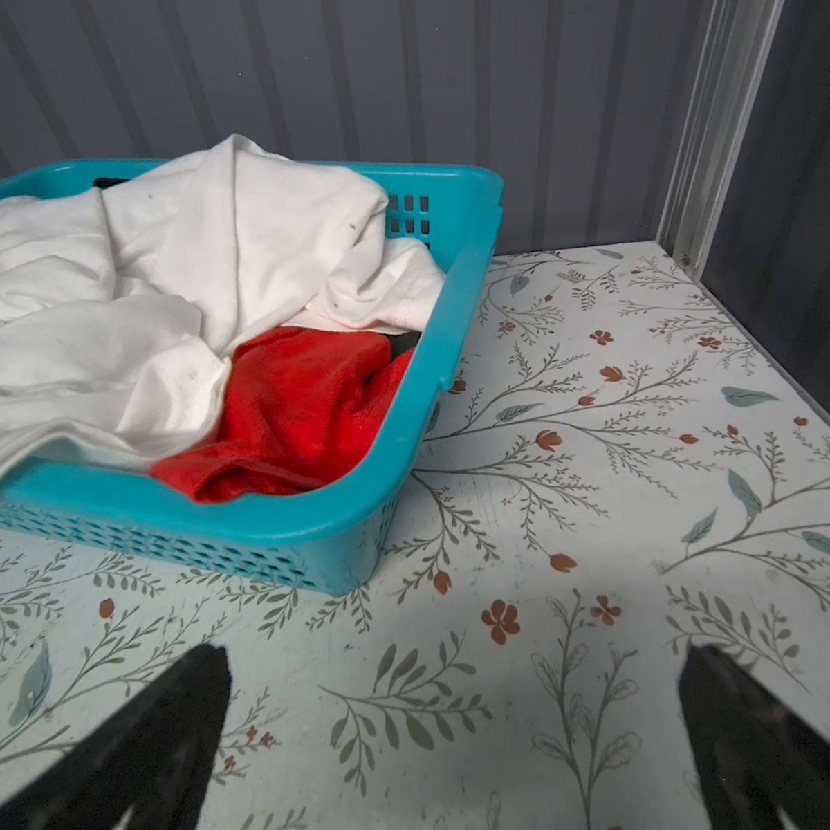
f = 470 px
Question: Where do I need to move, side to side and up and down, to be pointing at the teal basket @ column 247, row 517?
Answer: Left: 2.0 in, then up: 0.4 in.

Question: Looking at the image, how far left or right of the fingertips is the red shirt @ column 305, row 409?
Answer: Left: 2.3 in.

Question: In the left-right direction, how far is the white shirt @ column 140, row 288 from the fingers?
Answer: Left: 6.3 in.

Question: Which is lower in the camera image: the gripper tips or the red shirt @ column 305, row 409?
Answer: The gripper tips.

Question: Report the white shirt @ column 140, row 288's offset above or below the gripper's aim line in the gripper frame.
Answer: Up: 1.2 in.

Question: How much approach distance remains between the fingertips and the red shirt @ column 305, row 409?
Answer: 3.9 in.

